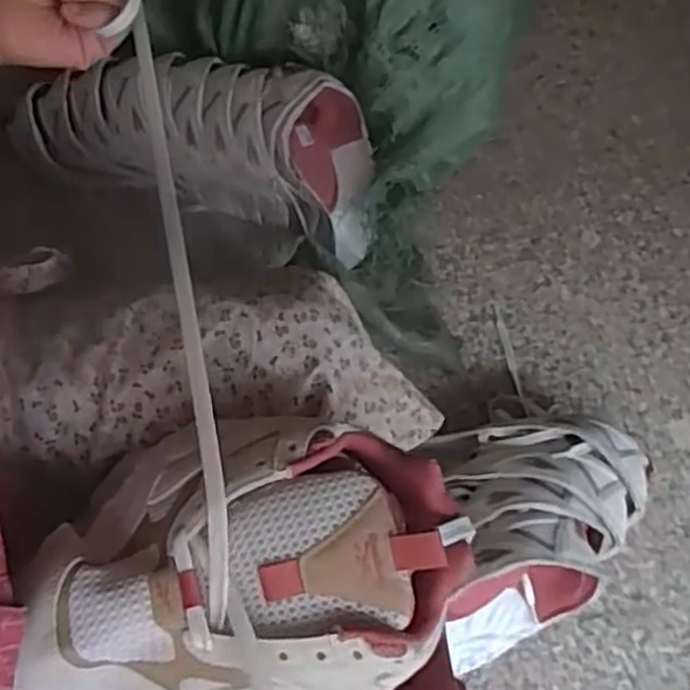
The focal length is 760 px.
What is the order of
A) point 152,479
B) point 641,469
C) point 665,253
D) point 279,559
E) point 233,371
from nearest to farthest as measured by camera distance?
point 279,559
point 152,479
point 233,371
point 641,469
point 665,253

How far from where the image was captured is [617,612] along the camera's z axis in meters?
0.867

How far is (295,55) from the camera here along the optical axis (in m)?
0.905

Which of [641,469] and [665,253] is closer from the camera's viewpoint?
[641,469]

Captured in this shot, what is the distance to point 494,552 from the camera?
753mm

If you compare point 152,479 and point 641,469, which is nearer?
point 152,479

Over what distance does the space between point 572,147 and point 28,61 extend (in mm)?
835

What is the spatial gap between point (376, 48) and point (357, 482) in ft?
2.051

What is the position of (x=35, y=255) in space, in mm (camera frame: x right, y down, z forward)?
(-213, -61, 493)

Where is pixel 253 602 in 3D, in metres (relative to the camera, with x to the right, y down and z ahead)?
(-0.044, 0.112, 0.356)

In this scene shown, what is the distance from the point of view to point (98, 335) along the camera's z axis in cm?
44.8

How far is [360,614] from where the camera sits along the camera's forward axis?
0.363 meters

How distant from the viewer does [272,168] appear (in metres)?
0.871

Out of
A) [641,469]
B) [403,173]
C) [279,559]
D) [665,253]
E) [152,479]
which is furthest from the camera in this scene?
[665,253]

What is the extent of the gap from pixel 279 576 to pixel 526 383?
0.637m

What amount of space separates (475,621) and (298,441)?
530mm

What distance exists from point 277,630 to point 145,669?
65mm

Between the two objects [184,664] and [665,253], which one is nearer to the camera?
[184,664]

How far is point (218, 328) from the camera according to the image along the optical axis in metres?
0.449

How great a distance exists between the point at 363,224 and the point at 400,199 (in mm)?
55

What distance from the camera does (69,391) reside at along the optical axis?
1.420 feet

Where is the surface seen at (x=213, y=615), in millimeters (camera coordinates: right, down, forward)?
(-62, 119, 356)

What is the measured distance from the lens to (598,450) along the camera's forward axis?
0.801 metres
